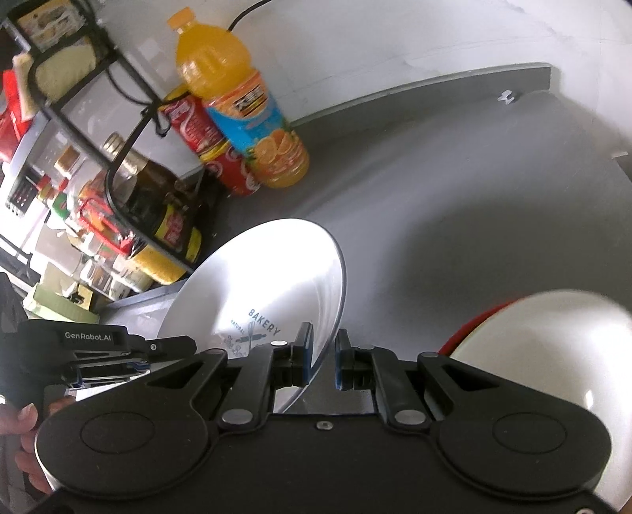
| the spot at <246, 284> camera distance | 8.4 in |
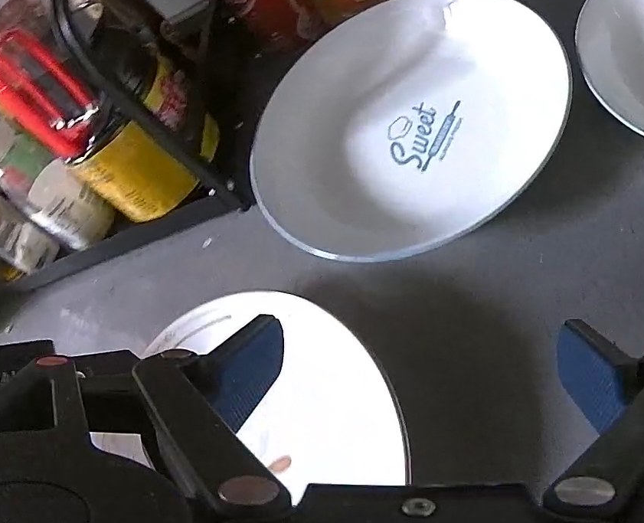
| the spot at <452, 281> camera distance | 12.0 in |
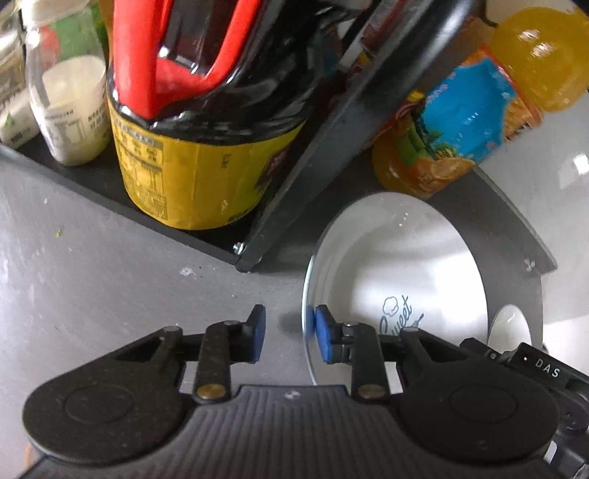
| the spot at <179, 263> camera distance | 6.7 in |
